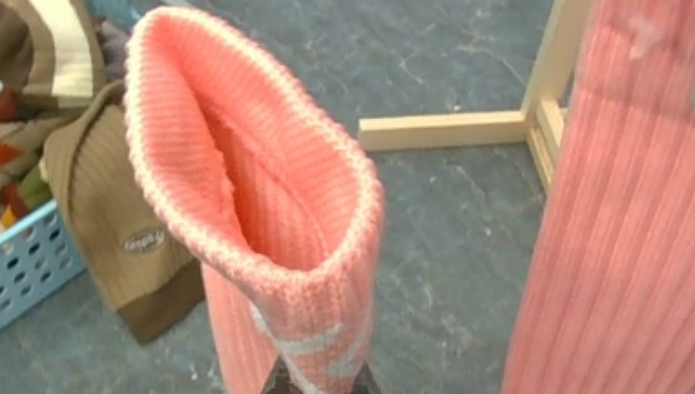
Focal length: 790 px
Q: Find the real distance, not the image one, between the pink sock @ (x=276, y=201) and the surface at (x=431, y=208).
A: The distance from the pink sock @ (x=276, y=201) to the surface at (x=431, y=208) is 44.1 cm.
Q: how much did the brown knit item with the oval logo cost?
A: can't tell from the photo
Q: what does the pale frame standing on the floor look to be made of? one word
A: wood
Q: Estimate how far from the lens the surface at (x=672, y=154) is.
A: The surface at (x=672, y=154) lies at roughly 14.5 cm from the camera.
Q: i need the depth for the pink sock @ (x=276, y=201)
A: The pink sock @ (x=276, y=201) sits 13.6 cm from the camera.
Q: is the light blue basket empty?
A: no, it has items in it
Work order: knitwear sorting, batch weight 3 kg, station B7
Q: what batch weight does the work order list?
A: 3 kg
Q: Give the depth of the surface at (x=531, y=106) relative to the camera.
A: Along the camera's viewing axis, the surface at (x=531, y=106) is 59.0 cm out.
